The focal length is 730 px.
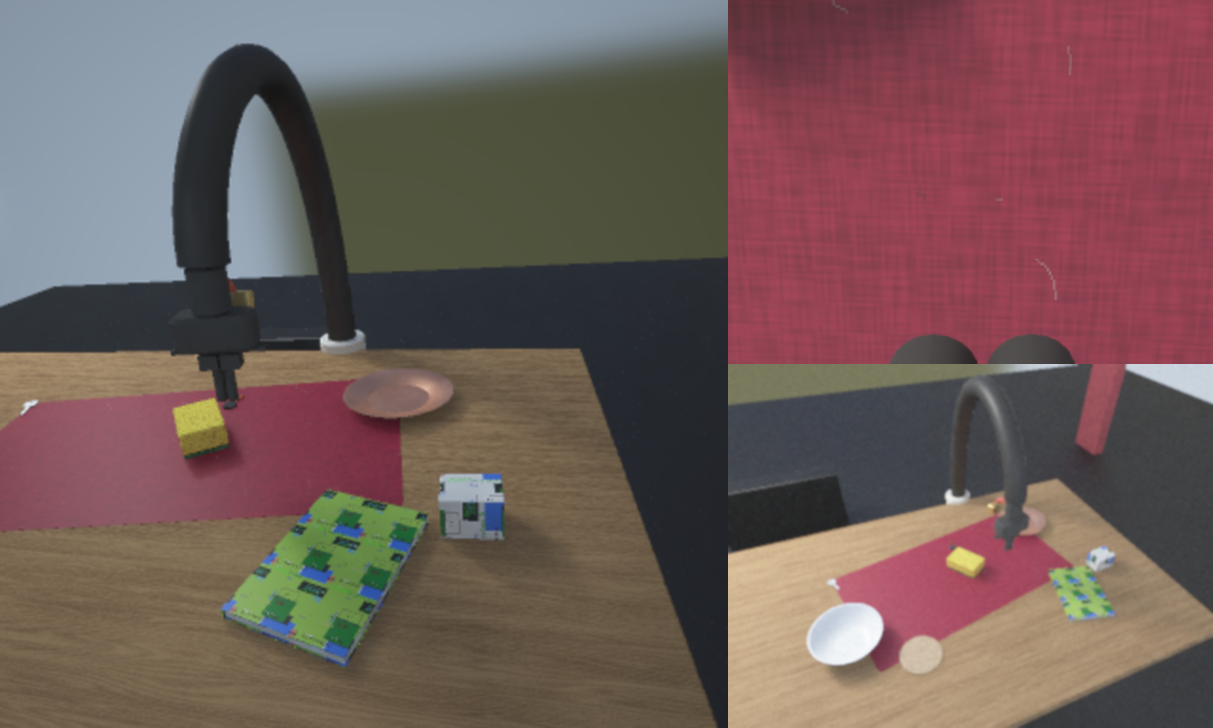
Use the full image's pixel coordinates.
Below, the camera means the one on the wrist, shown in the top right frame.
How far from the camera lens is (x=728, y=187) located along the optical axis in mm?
218

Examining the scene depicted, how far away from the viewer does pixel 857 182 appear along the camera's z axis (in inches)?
8.44

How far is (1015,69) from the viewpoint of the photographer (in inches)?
7.79

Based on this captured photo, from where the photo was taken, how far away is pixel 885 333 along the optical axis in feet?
0.763

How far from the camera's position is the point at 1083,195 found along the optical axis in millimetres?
210

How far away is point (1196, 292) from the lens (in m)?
0.218

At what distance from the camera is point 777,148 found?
21.3 cm
